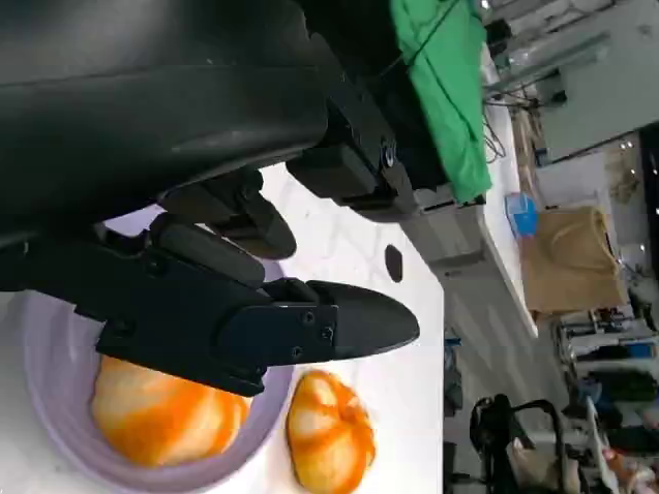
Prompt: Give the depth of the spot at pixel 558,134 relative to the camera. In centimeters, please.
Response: Somewhere near 108.7 cm.

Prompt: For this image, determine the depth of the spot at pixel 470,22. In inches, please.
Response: Maybe 44.4 in.

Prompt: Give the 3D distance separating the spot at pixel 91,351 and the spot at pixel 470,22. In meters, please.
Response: I get 1.252 m.

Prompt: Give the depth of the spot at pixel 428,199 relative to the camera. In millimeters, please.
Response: The camera is 874 mm from the spot at pixel 428,199.

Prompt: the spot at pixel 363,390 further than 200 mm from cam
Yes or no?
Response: Yes.

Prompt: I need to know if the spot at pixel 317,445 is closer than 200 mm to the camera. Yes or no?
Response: No.

